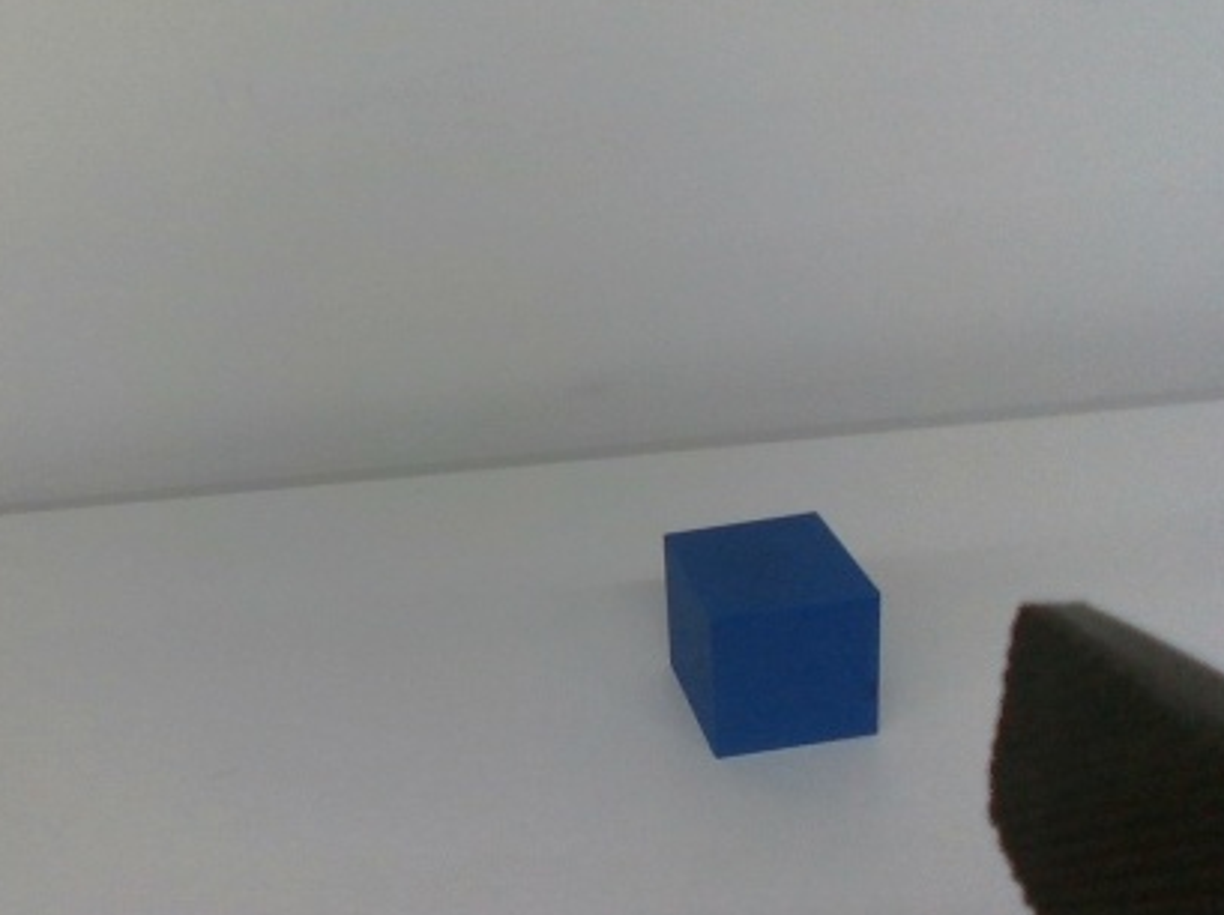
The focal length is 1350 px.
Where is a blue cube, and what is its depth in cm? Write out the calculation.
Pixel: (773, 593)
Opposite edges: (759, 521), (793, 745)
Span in pixels = sqrt((793 - 759)^2 + (745 - 521)^2) = 227 px
True span ≈ 6.9 cm
Depth = focal length * true span / span in pixels = 1350 * 6.9 / 227 = 41.0 cm
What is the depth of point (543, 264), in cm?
59.1
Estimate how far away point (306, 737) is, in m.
0.433
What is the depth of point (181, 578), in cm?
53.1
